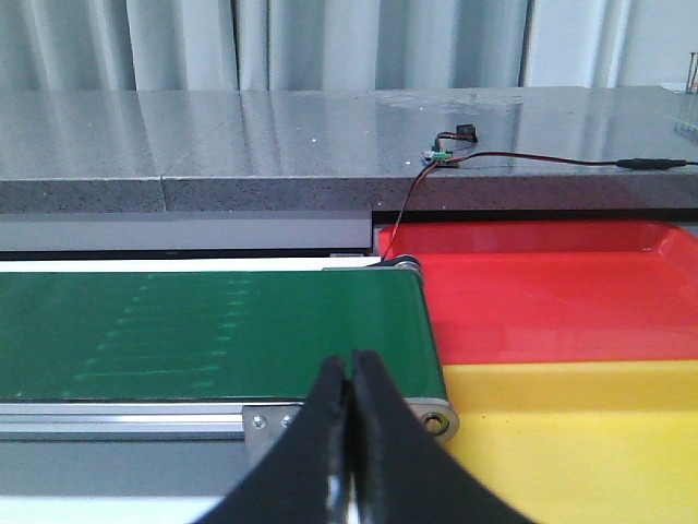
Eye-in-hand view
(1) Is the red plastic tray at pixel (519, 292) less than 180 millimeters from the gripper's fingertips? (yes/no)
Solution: no
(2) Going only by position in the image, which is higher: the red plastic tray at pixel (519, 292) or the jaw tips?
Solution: the red plastic tray at pixel (519, 292)
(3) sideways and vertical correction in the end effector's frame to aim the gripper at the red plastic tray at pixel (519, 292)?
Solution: right by 163 millimeters, down by 151 millimeters
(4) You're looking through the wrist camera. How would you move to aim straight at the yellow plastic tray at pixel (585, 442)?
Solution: right by 148 millimeters, down by 165 millimeters
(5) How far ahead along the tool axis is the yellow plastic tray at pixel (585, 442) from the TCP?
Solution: around 183 millimeters
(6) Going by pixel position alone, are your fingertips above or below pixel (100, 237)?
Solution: below
